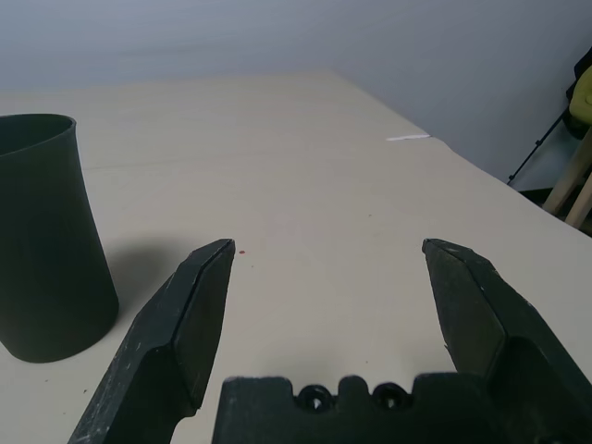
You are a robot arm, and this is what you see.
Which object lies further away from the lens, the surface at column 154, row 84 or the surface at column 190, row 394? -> The surface at column 154, row 84
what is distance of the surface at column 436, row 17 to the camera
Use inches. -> 54.1 inches
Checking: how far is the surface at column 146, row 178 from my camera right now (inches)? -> 15.2 inches
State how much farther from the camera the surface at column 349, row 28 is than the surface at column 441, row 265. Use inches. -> 48.6 inches
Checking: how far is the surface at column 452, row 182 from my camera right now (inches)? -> 14.1 inches
